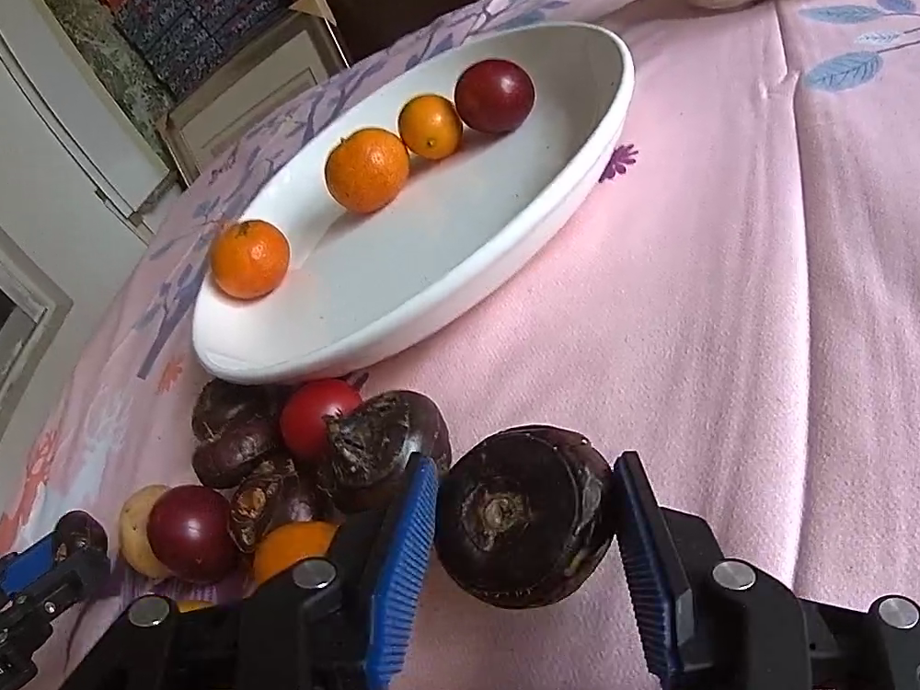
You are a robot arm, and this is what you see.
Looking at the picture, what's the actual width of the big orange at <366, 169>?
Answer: 4.6 centimetres
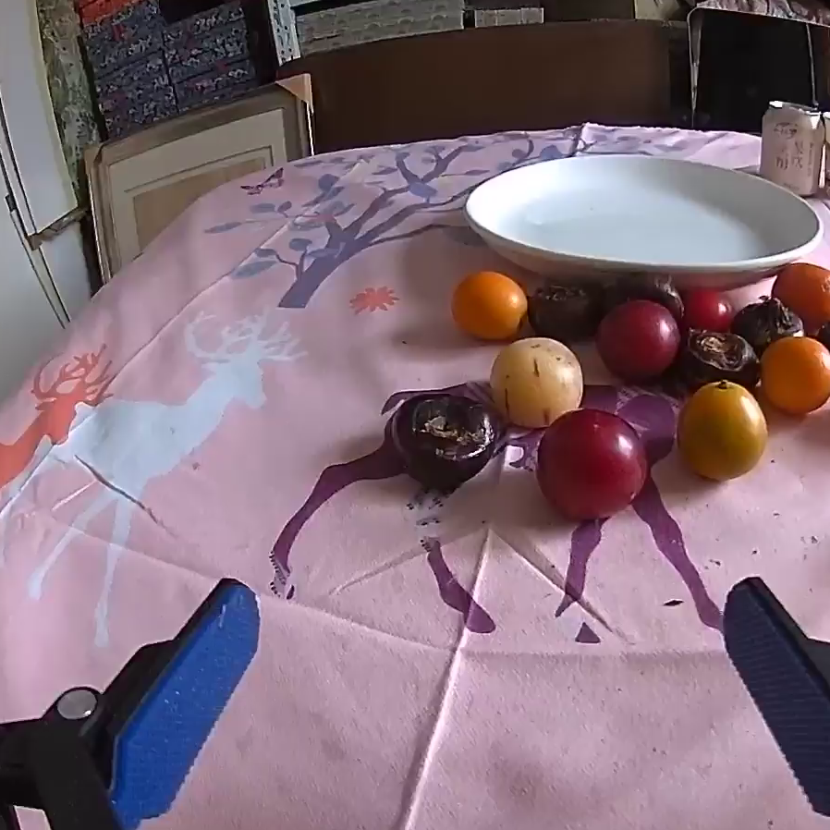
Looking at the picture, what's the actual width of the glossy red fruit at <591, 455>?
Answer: 4.0 centimetres
